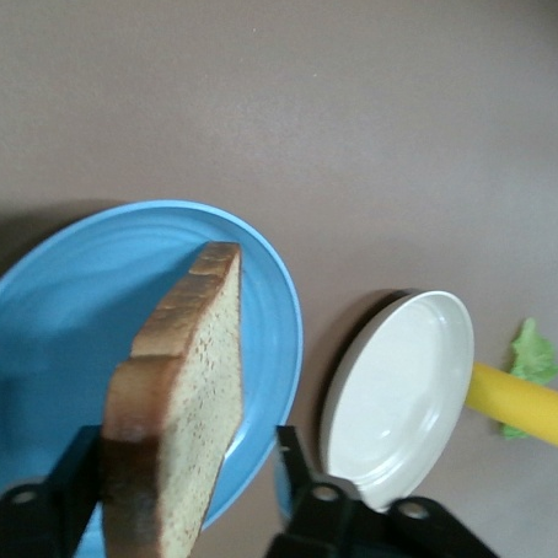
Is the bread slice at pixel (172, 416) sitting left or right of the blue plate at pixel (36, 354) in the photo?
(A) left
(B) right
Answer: (B)
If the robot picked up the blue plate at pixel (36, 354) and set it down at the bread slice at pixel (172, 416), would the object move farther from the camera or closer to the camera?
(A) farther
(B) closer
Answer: (B)
